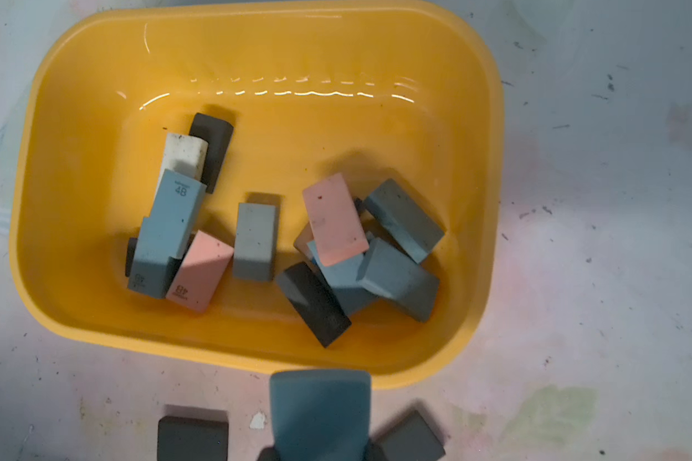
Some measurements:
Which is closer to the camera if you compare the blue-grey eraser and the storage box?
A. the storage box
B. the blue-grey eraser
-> B. the blue-grey eraser
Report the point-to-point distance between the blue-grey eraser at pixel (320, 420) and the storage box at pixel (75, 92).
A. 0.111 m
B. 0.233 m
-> B. 0.233 m
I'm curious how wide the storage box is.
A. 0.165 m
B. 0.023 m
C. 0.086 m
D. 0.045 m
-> A. 0.165 m
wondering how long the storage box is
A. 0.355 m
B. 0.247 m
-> B. 0.247 m
